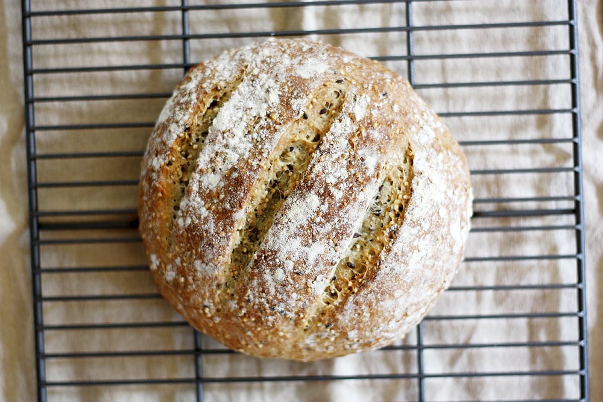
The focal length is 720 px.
Am I right that the crusty bread loaf at (303, 201) is wider than 290mm?
[A] Yes
[B] No

B

Give me the depth of the crusty bread loaf at (303, 201).
[A] 751mm
[B] 458mm

B

